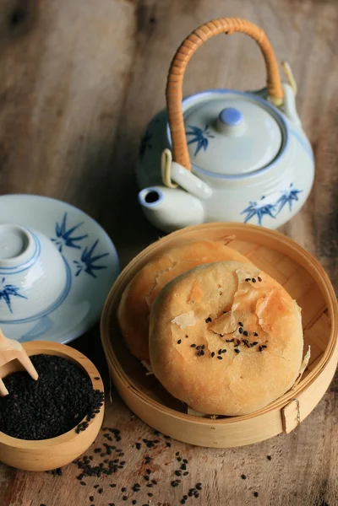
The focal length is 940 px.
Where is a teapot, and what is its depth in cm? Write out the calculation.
Pixel: (226, 148)
Opposite edges: (197, 223), (263, 33)
Span in pixels = √((263 − 197)² + (223 − 33)²) = 201 px
Physical span ≈ 15.8 cm
Distance = focal length × physical span ÷ span in pixels = 940 × 15.8 ÷ 201 = 73.9 cm
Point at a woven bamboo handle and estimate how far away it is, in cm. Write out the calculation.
Pixel: (186, 58)
Opposite edges: (169, 126), (255, 24)
Span in pixels = √((255 − 169)² + (126 − 24)²) = 133 px
Physical span ≈ 9.9 cm
Distance = focal length × physical span ÷ span in pixels = 940 × 9.9 ÷ 133 = 70.0 cm
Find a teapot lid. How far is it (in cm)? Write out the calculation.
Pixel: (231, 132)
Opposite edges: (185, 124), (282, 141)
Span in pixels = √((282 − 185)² + (141 − 124)²) = 98 px
Physical span ≈ 7.7 cm
Distance = focal length × physical span ÷ span in pixels = 940 × 7.7 ÷ 98 = 73.9 cm
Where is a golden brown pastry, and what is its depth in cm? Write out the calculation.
Pixel: (226, 339)
Opposite edges: (153, 305), (298, 371)
Span in pixels = √((298 − 153)² + (371 − 305)²) = 159 px
Physical span ≈ 10.9 cm
Distance = focal length × physical span ÷ span in pixels = 940 × 10.9 ÷ 159 = 64.4 cm
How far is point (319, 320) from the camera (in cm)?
70.2
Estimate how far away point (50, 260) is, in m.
0.730
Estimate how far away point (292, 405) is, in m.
0.657
